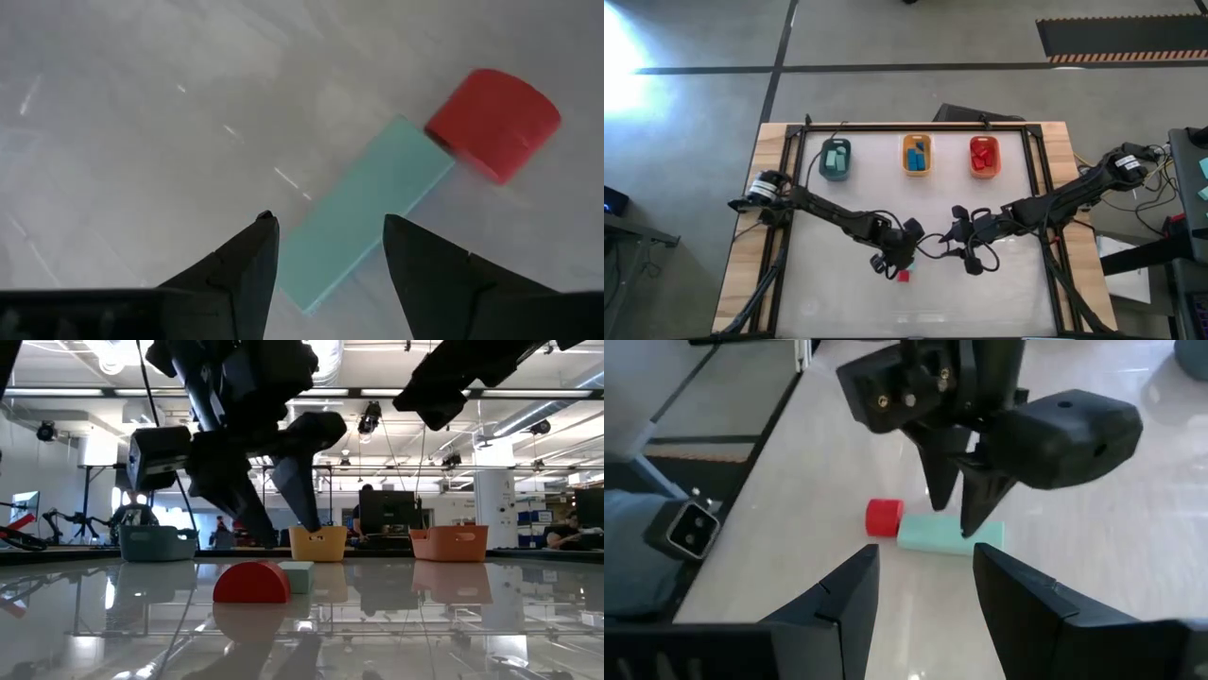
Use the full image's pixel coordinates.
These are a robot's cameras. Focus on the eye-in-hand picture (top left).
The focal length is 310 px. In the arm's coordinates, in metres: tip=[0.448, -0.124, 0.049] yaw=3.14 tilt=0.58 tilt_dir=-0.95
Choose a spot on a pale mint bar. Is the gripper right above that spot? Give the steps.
Pale mint bar: at (377, 199)
Going straight down, the gripper lands at: (346, 223)
Gap right in the image ≈ 0.013 m
Gap up in the image ≈ 0.009 m
Image right, in the arm's axes = (cos(yaw), sin(yaw)) = (cos(3.14), sin(3.14)) = (-1.000, 0.002)
Image up, in the arm's axes = (-sin(yaw), cos(yaw)) = (-0.002, -1.000)
Move = gap right × image right + gap up × image up = 0.013 × (-1.000, 0.002) + 0.009 × (-0.002, -1.000) = (-0.013, -0.009) m
New position = tip + move = (0.448, -0.124) + (-0.013, -0.009) = (0.435, -0.133) m
Distance to move = √((-0.013)² + (-0.009)²) = 0.016 m
Lined up (within 0.02 m)? 0.016 < 0.02, so yes
